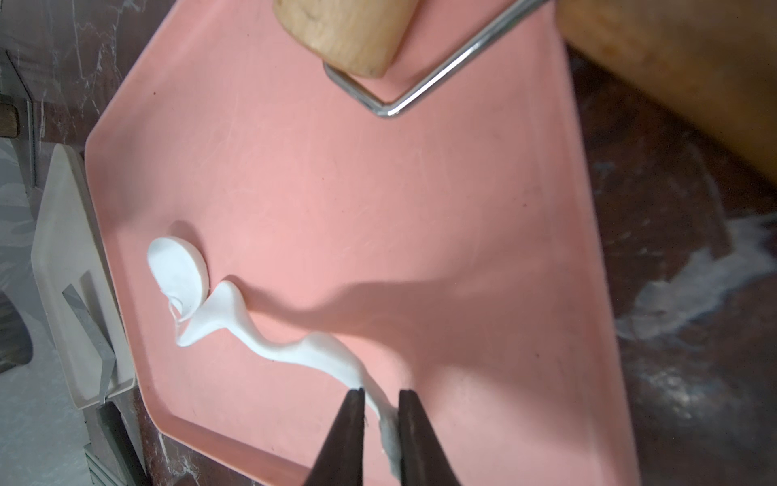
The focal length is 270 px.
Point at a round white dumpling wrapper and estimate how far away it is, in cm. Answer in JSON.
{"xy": [178, 273], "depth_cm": 19.6}
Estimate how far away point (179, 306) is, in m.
0.21
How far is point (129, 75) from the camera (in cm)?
18.9
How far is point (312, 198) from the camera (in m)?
0.13
